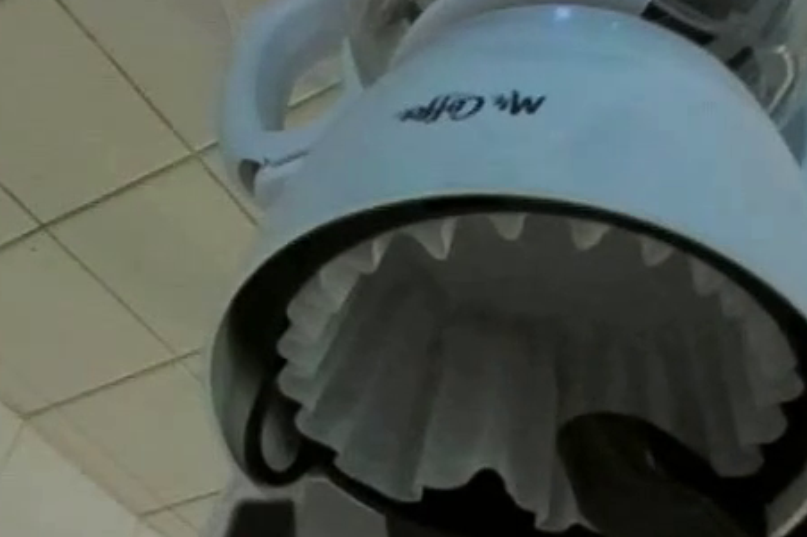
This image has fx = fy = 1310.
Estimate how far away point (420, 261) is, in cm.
35.3
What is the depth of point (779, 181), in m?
0.274
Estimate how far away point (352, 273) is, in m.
0.281
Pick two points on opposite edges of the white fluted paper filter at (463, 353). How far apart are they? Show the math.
Physical size ≈ 11.8 cm
Edge pixels: (289, 319), (785, 418)
Apparent size = √((785 - 289)² + (418 - 319)²) = 506 px
